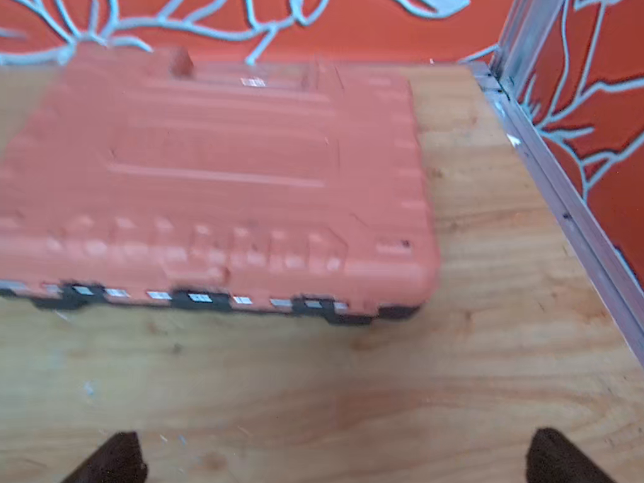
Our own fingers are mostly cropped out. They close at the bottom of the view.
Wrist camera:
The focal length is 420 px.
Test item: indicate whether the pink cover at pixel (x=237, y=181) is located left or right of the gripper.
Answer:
left
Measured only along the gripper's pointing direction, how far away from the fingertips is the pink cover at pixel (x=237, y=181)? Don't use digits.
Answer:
seven inches
